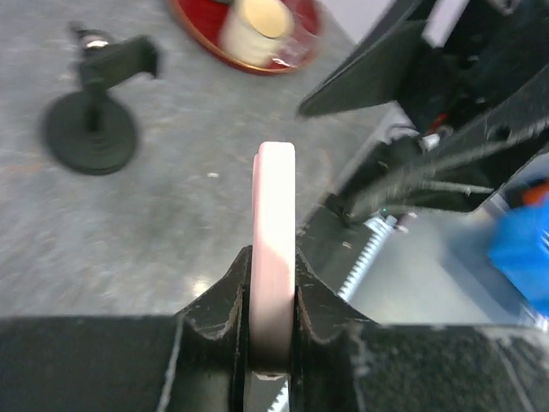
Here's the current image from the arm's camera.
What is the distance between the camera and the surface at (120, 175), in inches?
It's 17.7 inches away.

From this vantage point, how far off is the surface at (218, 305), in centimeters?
The depth is 8.8 centimeters.

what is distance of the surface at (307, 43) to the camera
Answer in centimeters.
I'd estimate 60.1 centimeters.

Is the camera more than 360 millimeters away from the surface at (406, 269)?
Yes.

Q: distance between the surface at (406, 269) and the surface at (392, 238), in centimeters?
Best guess: 5.9 centimeters.

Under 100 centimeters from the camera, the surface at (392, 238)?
Yes.

